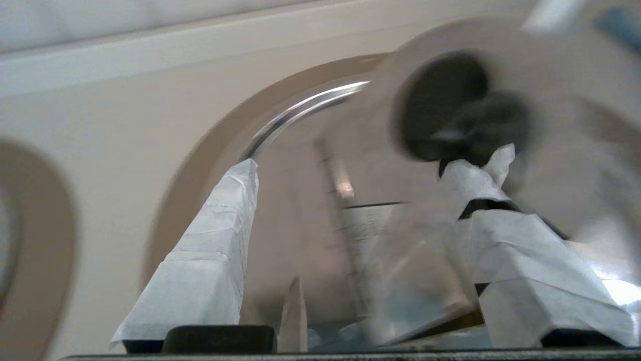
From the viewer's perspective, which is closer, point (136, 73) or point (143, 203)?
point (143, 203)

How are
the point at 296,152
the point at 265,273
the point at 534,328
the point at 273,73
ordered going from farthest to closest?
the point at 273,73
the point at 296,152
the point at 265,273
the point at 534,328

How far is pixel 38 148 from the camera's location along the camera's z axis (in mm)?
250

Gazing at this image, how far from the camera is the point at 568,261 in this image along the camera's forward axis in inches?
2.90

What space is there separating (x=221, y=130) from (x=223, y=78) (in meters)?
0.09

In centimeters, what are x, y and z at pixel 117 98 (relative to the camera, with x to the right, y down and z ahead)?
(-18.5, -7.5, 28.9)

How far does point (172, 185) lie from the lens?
21.2 cm

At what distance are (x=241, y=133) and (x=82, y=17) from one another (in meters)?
0.20

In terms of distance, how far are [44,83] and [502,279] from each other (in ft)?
1.28

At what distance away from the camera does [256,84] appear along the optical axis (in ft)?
0.96

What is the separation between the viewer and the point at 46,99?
0.29 metres

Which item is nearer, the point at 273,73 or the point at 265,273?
the point at 265,273

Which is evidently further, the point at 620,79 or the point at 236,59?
the point at 236,59

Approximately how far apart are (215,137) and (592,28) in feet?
1.16

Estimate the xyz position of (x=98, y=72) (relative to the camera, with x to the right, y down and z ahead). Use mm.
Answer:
(-212, -103, 303)

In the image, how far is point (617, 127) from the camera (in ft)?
0.69

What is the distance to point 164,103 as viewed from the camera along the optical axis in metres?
0.28

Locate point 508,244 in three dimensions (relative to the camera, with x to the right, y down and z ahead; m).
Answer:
(0.046, 0.015, 0.079)

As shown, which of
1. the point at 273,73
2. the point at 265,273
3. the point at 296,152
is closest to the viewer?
the point at 265,273

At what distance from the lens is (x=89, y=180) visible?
22.6 centimetres

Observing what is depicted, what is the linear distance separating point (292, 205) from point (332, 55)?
181 millimetres

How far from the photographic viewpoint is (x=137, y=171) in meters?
0.23

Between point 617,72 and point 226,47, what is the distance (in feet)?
1.11
